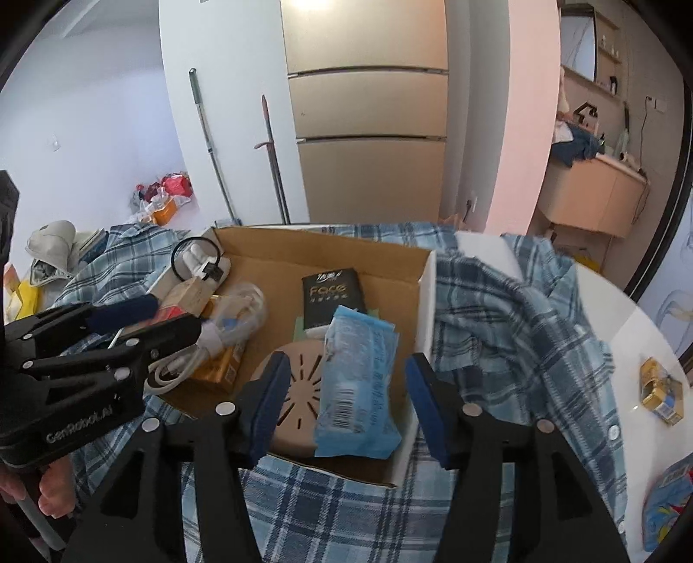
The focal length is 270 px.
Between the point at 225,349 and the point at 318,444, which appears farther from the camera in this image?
the point at 225,349

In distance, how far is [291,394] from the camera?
158mm

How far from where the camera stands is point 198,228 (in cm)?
190.2

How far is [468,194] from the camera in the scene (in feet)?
4.07

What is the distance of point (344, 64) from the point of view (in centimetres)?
62.0

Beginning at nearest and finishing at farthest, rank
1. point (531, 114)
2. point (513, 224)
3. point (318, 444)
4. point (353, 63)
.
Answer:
1. point (318, 444)
2. point (353, 63)
3. point (531, 114)
4. point (513, 224)

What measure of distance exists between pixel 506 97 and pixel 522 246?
2.811ft

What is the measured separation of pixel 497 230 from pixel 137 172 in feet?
10.89

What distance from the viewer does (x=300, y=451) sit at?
132mm

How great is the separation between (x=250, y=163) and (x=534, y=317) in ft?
5.31

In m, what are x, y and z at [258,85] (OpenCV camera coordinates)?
(-0.463, -1.084, 1.049)

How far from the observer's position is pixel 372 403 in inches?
4.65

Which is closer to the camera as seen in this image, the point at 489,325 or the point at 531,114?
the point at 489,325

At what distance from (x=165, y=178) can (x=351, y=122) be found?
258.4cm

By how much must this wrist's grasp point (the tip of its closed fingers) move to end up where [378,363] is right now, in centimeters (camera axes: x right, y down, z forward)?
(1.6, 0.2, 0.5)

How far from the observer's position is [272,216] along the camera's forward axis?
65.36 inches

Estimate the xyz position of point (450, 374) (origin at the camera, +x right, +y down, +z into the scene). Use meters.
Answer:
(0.078, 0.063, 0.181)

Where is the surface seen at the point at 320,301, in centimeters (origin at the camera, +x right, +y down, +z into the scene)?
(-2.0, 0.9, 20.6)

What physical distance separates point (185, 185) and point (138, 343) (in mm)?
3126

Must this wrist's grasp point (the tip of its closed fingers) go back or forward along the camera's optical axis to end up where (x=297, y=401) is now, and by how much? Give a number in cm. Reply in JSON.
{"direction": "forward", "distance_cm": 2.4}

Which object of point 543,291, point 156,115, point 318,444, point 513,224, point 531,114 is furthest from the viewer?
point 156,115

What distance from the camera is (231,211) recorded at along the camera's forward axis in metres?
1.65

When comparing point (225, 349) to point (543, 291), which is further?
point (543, 291)

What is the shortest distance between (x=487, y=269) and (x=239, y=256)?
0.852 feet

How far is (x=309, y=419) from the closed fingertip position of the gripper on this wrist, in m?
0.05

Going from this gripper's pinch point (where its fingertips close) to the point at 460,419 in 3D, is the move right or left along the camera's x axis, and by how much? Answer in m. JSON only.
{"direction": "right", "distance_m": 0.036}

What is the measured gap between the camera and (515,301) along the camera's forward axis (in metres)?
0.18
